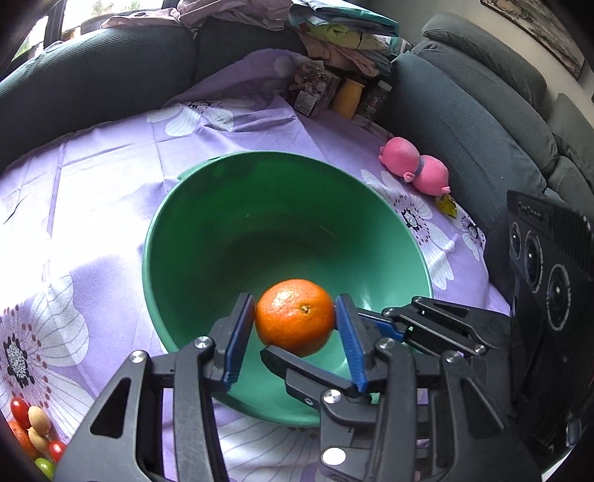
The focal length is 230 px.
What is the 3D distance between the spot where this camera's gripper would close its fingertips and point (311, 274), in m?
0.089

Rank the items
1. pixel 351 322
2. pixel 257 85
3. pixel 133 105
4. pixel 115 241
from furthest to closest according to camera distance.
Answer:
pixel 257 85
pixel 133 105
pixel 115 241
pixel 351 322

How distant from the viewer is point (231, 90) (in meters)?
0.392

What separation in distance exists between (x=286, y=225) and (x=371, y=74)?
0.548 metres

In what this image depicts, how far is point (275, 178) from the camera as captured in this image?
202mm

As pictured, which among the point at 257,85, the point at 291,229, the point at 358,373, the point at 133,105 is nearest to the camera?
the point at 358,373

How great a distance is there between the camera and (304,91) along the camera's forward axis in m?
0.423

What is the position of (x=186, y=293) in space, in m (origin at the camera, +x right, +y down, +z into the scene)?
(-0.079, 0.036, 0.146)

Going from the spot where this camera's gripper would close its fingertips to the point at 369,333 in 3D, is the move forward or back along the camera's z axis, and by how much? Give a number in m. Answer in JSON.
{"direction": "back", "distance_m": 0.043}

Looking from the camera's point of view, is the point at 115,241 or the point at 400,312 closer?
the point at 400,312

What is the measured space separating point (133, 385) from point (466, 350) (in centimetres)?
14.5

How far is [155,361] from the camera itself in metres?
0.065

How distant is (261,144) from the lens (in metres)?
0.325

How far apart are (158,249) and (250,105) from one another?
15.88 inches

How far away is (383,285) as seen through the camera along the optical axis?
0.646ft

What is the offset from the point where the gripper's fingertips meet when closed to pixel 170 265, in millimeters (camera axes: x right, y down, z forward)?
(-84, -20, 3)

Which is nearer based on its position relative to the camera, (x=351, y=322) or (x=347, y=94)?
(x=351, y=322)

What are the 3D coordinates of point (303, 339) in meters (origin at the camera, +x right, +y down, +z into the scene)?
(0.003, 0.047, 0.102)

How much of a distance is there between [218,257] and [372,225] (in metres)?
0.144

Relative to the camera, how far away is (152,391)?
0.055 m

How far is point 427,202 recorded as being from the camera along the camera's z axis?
0.449 meters

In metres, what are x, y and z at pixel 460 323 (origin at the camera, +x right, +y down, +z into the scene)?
(0.099, 0.049, 0.107)

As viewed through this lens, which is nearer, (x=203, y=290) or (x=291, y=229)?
(x=203, y=290)

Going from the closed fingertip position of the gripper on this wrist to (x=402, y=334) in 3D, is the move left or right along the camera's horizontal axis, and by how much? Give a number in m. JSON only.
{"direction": "right", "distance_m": 0.061}

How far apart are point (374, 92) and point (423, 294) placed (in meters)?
0.601

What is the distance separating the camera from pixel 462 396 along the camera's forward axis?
0.045 meters

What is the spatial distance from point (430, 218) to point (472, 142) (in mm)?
309
